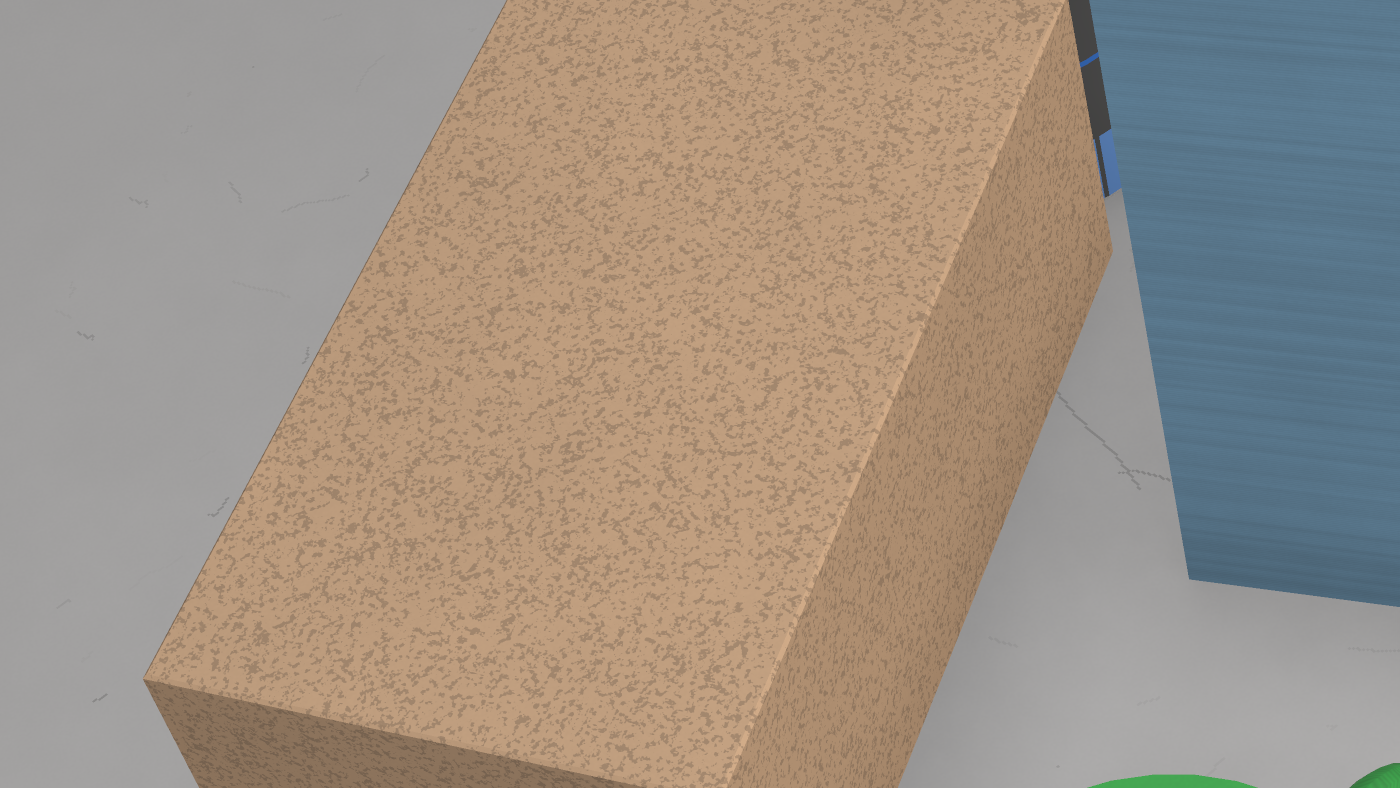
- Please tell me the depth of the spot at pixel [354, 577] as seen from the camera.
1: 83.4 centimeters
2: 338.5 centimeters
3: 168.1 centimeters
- 1
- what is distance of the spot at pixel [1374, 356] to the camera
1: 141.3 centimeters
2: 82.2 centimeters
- 2
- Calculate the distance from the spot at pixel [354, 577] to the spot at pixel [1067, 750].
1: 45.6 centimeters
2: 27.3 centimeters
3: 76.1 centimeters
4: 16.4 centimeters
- 4
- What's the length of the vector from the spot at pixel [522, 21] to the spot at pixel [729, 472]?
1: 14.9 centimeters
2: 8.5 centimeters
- 1
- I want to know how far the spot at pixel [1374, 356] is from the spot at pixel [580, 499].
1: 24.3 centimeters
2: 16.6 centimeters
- 2
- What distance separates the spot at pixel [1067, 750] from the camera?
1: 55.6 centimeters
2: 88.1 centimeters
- 2
